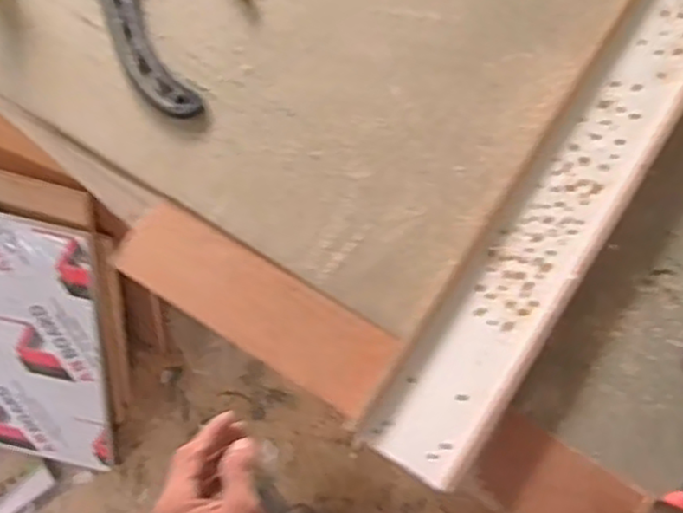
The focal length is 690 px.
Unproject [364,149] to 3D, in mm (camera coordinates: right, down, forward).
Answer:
(27, -108, 726)

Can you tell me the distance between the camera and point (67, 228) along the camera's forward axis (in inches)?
46.36

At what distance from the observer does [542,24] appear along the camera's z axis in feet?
2.466

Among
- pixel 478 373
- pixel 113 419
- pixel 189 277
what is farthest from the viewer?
pixel 113 419

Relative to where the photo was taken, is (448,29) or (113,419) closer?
(448,29)

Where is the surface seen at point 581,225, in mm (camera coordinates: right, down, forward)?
(236, -29, 664)

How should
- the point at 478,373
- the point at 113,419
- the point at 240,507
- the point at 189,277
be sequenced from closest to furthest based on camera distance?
the point at 240,507 → the point at 478,373 → the point at 189,277 → the point at 113,419

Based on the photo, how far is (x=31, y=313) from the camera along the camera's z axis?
1247 millimetres

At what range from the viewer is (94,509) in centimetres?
140.7

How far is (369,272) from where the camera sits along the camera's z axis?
687mm

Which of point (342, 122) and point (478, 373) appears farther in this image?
point (342, 122)

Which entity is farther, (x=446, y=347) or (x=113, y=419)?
(x=113, y=419)

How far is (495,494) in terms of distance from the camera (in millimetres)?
607

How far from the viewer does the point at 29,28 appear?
0.790 m

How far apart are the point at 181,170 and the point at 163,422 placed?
0.844 m

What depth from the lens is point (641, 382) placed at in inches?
24.69

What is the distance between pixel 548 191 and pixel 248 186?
304 millimetres

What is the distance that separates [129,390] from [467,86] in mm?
1001

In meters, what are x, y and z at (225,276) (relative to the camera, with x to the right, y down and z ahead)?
(-0.113, 0.023, 0.701)

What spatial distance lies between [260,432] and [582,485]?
88.2cm

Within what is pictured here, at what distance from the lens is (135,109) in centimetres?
75.5

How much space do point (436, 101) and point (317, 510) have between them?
2.931ft

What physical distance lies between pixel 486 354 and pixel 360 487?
811mm
